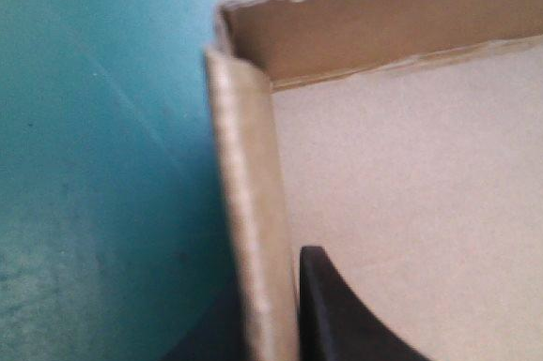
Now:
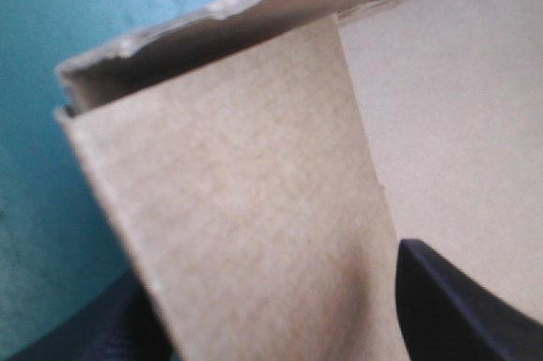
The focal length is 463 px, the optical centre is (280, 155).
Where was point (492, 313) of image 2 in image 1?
on the gripper
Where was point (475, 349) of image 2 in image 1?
on the gripper
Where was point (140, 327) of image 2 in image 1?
on the gripper
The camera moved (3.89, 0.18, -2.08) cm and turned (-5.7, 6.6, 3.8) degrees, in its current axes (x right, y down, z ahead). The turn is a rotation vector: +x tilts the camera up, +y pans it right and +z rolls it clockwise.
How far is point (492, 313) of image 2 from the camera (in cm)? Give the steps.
Same point in image 1: it moves with the camera, so can't triangulate
Depth ≈ 8.1 cm
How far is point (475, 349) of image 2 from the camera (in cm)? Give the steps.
Same point in image 1: it moves with the camera, so can't triangulate
Depth ≈ 7.6 cm
